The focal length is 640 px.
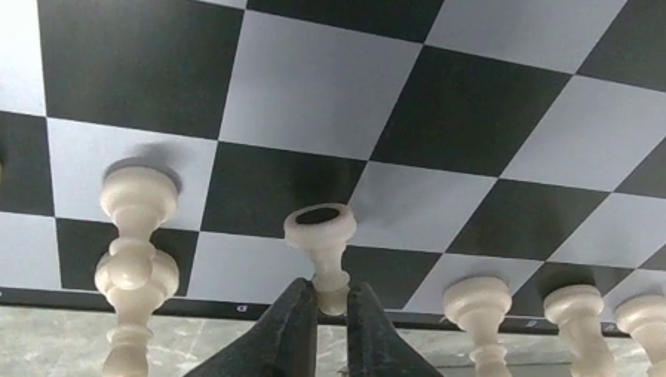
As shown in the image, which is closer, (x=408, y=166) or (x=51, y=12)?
(x=51, y=12)

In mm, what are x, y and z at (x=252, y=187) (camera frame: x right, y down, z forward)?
(-17, 0, 141)

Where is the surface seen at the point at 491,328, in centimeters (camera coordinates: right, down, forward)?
(4.5, 4.0, 17.8)

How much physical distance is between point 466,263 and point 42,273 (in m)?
0.109

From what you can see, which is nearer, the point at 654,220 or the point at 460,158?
the point at 460,158

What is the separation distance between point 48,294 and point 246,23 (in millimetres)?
103

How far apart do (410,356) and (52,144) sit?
0.263ft

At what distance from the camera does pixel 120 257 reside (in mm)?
124

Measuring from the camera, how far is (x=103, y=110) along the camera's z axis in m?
0.120

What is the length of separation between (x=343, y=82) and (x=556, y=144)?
0.168 ft

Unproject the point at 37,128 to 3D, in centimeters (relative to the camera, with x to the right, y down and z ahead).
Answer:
(-5.5, -1.1, 12.2)

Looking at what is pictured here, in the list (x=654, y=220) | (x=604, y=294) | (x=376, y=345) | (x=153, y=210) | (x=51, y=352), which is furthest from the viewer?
(x=51, y=352)

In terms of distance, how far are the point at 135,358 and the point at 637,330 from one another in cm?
15.2

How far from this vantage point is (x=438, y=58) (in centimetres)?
11.6

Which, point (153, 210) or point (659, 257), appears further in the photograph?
point (659, 257)

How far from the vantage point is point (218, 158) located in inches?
5.22

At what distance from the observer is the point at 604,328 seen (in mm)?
217

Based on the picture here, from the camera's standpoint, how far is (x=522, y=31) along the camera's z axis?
0.113 m

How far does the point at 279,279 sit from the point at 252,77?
0.071 m

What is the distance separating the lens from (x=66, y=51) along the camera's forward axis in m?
0.109

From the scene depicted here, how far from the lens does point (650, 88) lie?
0.126m

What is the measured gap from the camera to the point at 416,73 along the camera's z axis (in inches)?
4.65

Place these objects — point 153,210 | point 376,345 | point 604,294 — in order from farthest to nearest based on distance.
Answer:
point 604,294 → point 153,210 → point 376,345
